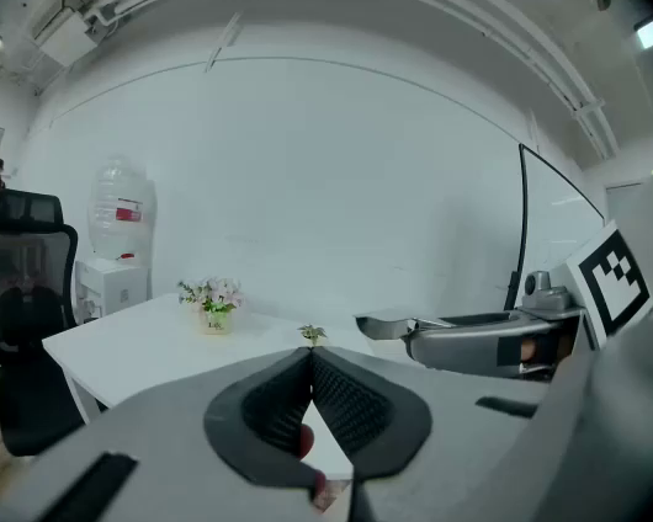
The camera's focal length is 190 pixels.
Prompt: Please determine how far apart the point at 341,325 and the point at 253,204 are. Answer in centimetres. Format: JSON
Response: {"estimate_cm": 68.9}

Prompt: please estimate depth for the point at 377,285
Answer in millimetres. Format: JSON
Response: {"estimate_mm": 851}

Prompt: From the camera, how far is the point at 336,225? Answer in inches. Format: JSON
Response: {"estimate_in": 32.0}

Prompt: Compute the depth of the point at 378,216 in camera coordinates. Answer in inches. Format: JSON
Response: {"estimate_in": 32.5}

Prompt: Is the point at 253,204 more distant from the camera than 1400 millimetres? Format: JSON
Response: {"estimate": false}

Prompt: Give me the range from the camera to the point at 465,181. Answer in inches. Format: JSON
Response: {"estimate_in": 33.7}

